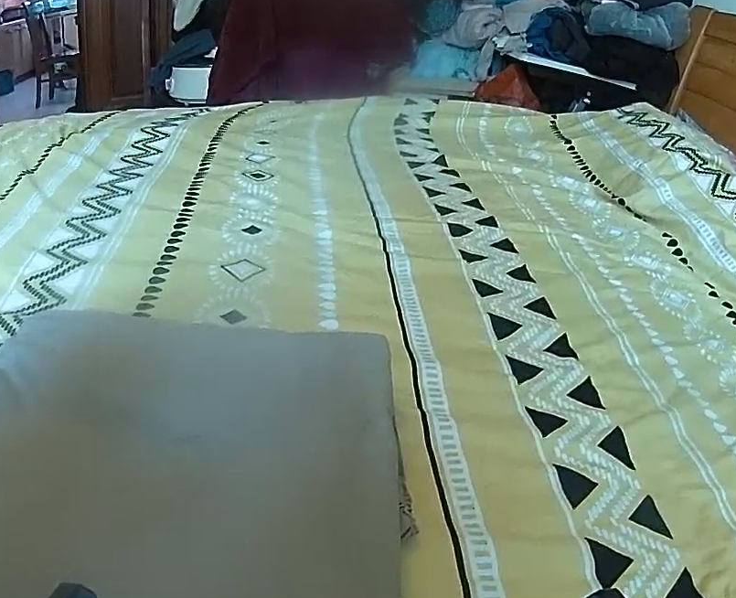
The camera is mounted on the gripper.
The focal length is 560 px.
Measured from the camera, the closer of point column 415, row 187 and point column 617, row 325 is point column 617, row 325.
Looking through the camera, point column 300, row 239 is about 27.9 inches away.
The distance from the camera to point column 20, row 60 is 167.0 inches.
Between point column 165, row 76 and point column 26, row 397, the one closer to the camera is point column 26, row 397.
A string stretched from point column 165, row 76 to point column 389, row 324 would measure 61.7 inches.
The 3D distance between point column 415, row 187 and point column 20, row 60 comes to 203.0 inches.
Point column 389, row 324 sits 22.5 inches from the camera.
